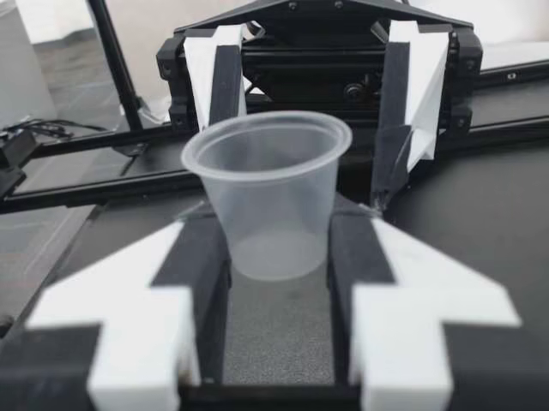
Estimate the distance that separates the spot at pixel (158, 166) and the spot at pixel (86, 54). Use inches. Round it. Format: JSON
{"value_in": 157}
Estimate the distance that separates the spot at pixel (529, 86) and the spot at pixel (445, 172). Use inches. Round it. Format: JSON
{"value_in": 10}
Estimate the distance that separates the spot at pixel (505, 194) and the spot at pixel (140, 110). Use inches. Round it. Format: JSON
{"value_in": 22}
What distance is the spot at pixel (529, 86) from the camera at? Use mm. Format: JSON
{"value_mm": 713}
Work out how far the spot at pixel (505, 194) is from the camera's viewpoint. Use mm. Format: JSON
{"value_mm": 508}
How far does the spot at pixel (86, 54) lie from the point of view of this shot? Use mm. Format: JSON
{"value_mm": 4307}
